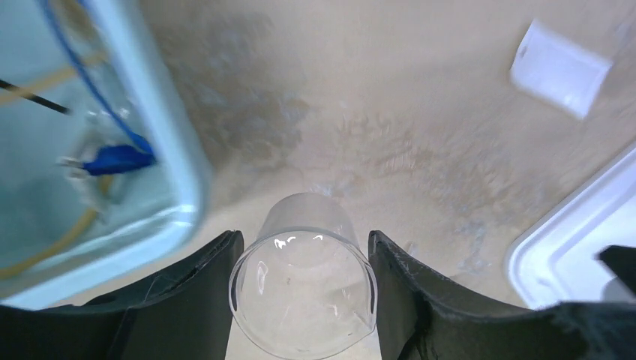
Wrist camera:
<question>Was the camera aimed too far left to have the amber hose at (62,243) centred?</question>
<answer>no</answer>
<question>After mirroring the image left-to-right, is the small white paper at (557,71) on the right or left side?</question>
<answer>left</answer>
